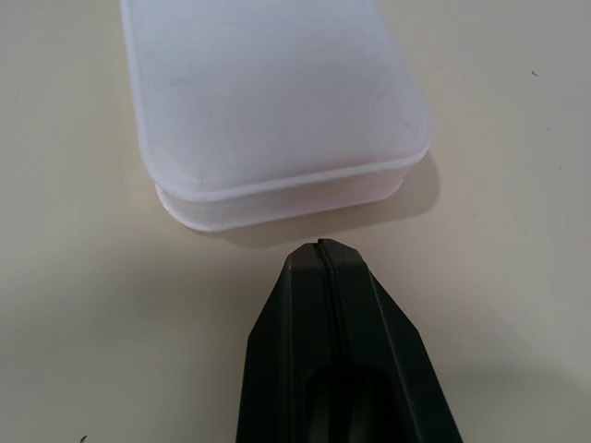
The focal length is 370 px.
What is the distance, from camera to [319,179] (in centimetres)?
9.4

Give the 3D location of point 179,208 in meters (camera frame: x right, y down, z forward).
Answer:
(-0.031, -0.004, 0.100)

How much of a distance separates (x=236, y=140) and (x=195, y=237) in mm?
34

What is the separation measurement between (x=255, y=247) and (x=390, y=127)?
5.2 cm

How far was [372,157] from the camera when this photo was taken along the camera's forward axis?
97mm

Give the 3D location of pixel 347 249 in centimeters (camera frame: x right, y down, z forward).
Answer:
(1.3, 0.6, 8.0)

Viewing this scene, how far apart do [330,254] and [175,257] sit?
0.052 metres

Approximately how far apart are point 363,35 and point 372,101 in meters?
0.027

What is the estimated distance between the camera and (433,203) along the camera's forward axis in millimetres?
126

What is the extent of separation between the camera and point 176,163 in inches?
3.56

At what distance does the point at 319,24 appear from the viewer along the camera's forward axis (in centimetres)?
11.3

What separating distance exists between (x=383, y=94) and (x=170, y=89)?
0.060 m

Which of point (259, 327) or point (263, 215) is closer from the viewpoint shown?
point (259, 327)

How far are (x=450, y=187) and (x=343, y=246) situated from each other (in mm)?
67

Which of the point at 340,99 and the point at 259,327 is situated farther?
the point at 340,99

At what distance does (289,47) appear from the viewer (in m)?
0.108

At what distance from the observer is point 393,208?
0.404 ft

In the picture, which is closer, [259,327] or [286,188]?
[259,327]

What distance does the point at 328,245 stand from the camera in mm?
83

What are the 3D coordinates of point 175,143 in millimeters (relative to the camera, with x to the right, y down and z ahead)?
(-29, -20, 92)

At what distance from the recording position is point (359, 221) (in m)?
0.119
